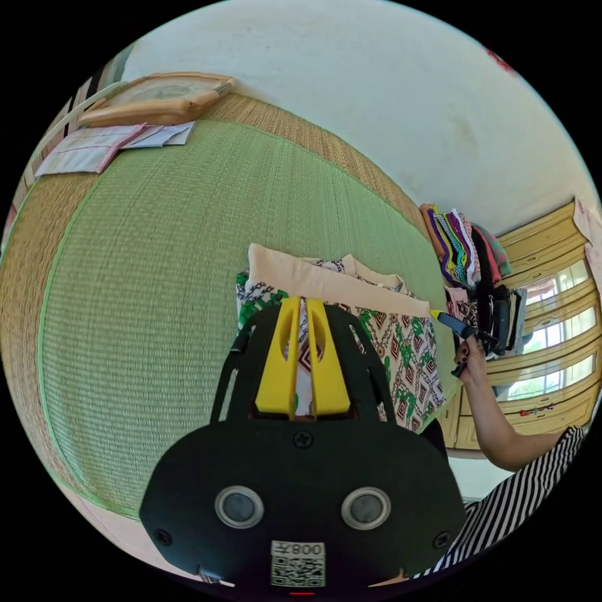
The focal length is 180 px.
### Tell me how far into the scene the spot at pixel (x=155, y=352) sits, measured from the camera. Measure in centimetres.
About 32.7 centimetres from the camera.

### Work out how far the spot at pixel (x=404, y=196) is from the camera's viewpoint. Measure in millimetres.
Roughly 1451 millimetres.

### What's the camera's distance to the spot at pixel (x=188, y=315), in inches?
Roughly 15.3 inches from the viewpoint.

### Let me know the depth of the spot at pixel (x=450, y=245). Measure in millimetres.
Looks like 1475 millimetres.

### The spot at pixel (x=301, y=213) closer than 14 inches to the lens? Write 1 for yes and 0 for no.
0

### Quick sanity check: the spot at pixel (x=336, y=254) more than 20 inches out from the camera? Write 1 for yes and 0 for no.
1

